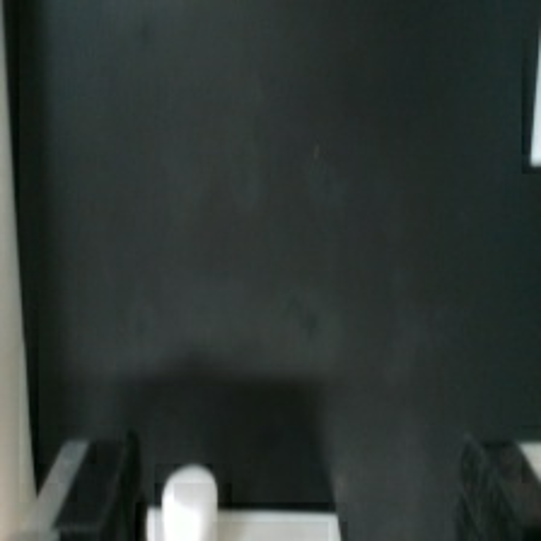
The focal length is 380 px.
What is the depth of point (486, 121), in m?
0.141
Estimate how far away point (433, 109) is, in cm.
14.1
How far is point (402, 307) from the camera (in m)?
0.150
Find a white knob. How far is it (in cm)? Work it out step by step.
Location: (189, 493)
Endpoints: (163, 503), (216, 503)
Size in the image = 216 - 163 = 53 px
Physical size ≈ 1.8 cm
Distance = focal length * physical size / size in the image = 380 * 1.8 / 53 = 12.9 cm
